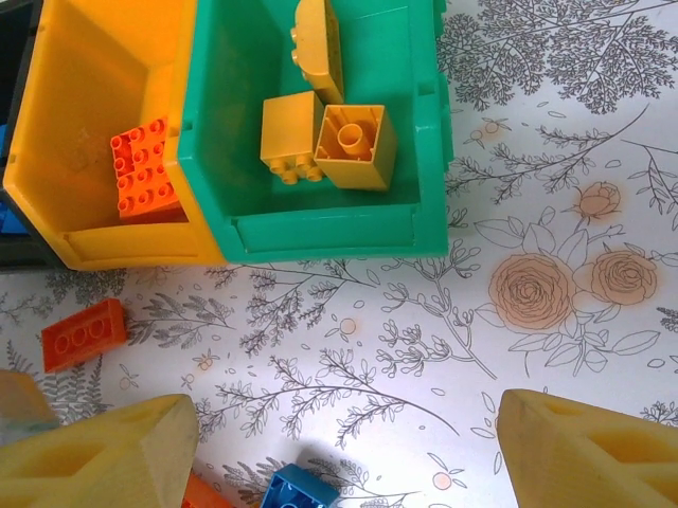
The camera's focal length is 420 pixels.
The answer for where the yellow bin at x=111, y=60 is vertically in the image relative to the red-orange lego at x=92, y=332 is up.
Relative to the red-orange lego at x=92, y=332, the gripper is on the right.
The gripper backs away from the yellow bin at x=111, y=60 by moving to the right.
